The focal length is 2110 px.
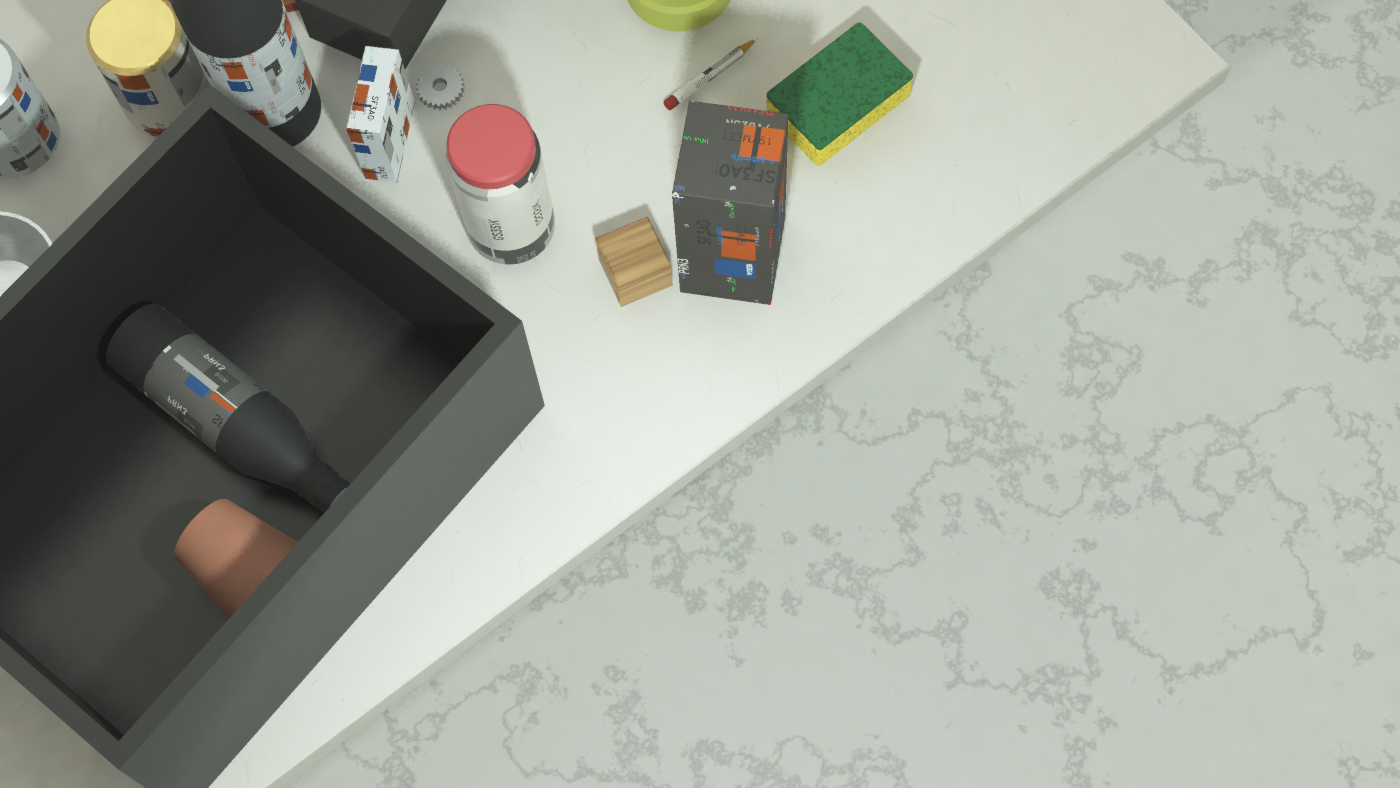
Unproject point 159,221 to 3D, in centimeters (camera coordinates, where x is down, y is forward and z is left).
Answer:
(-12.8, 157.2, 40.2)

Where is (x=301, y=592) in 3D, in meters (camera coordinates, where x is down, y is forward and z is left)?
(0.135, 1.439, 0.271)

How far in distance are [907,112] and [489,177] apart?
0.372 metres

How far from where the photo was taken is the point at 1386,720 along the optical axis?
2208mm

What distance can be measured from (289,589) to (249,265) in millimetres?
354

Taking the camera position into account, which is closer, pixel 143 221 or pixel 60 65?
pixel 143 221

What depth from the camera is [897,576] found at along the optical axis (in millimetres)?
2275

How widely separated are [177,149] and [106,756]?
17.43 inches

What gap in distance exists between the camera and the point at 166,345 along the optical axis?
158.4cm

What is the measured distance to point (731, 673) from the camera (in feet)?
7.357

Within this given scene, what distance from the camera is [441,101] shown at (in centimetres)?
171.3

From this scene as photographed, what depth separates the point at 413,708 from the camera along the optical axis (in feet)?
7.341

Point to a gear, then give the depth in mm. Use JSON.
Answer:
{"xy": [438, 77], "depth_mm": 1721}

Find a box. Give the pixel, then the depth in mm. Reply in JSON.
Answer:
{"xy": [730, 201], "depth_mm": 1489}

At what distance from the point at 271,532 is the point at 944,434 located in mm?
991

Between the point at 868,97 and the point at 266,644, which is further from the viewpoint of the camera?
the point at 868,97

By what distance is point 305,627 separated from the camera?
1489 millimetres

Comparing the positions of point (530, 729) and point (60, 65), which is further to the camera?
point (530, 729)

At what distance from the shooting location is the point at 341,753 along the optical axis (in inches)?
87.50
